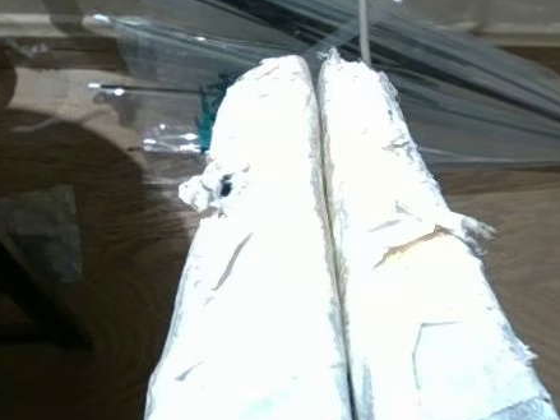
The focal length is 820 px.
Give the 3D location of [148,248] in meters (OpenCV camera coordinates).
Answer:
(-0.133, 0.037, 0.817)

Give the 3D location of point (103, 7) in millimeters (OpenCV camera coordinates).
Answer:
(-183, -209, 821)

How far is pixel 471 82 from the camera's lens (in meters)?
0.75

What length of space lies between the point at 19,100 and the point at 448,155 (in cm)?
46.8

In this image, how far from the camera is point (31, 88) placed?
898 mm

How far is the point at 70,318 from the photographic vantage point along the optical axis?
679mm

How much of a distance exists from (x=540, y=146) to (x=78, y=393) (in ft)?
1.62

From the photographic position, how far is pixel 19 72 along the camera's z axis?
90.2 cm

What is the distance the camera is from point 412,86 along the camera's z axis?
0.74m

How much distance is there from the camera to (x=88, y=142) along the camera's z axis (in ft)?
2.83

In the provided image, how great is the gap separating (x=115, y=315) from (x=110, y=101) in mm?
242

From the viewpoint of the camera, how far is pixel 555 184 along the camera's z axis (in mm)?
827

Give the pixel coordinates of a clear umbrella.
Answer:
[477, 74]

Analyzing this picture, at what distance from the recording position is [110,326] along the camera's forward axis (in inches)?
30.98

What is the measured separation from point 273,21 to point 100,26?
9.11 inches
